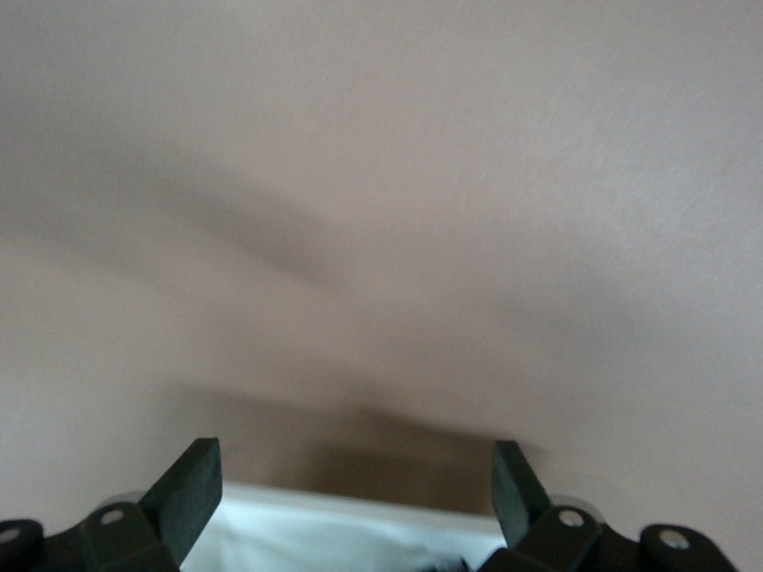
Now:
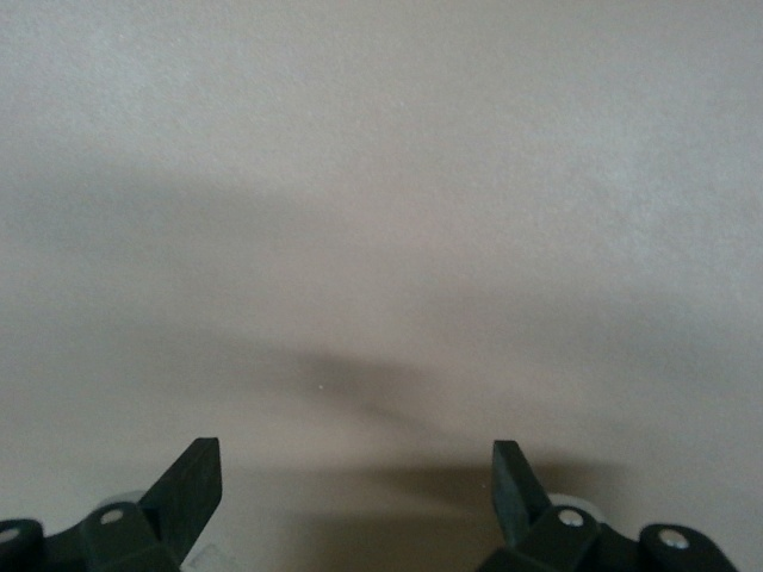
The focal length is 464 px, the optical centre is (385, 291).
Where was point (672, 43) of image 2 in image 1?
[676, 196]
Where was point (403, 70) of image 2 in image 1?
[489, 160]
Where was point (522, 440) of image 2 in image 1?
[485, 426]
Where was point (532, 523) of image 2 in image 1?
on the gripper
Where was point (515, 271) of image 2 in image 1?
[519, 318]
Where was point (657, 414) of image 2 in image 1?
[577, 427]
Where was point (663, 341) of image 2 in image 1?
[598, 384]
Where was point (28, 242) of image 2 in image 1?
[150, 206]
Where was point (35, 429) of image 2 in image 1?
[120, 347]
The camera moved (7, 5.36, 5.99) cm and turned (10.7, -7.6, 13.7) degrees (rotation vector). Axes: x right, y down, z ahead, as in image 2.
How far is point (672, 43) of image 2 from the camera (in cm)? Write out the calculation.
Same point in image 1: (676, 196)
Lens distortion: small
With the camera's turn undone = (676, 196) rotated by (-10.7, 7.6, -13.7) degrees = (733, 201)
Disparity in y = 201 - 43 = 158 px
Pixels from centre = 201 - 291 = -90 px
Depth = (focal length × move down - pixels from centre × move ahead) / disparity = (464 × 5.36 - (-90) × 5.99) / 158 = (2487.04 - (-539.1)) / 158 = 3026.14 / 158 = 19.2 cm
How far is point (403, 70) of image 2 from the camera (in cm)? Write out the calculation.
Same point in image 1: (489, 160)
Lens distortion: small
With the camera's turn undone = (489, 160) rotated by (-10.7, 7.6, -13.7) degrees = (526, 219)
Disparity in y = 219 - 70 = 149 px
Pixels from centre = 219 - 291 = -72 px
Depth = (focal length × move down - pixels from centre × move ahead) / disparity = (464 × 5.36 - (-72) × 5.99) / 149 = (2487.04 - (-431.28)) / 149 = 2918.32 / 149 = 19.6 cm
